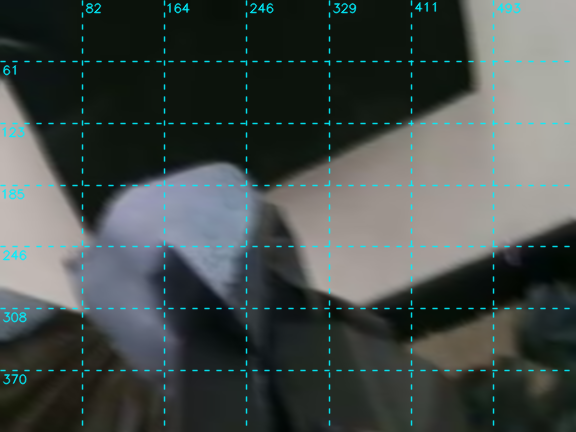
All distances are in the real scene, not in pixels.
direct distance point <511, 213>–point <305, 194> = 18 cm.
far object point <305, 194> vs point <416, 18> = Point <305, 194>.
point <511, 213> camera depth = 59 cm.
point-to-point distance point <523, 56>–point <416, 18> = 11 cm.
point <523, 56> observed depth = 52 cm.
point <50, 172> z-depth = 52 cm.
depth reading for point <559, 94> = 54 cm.
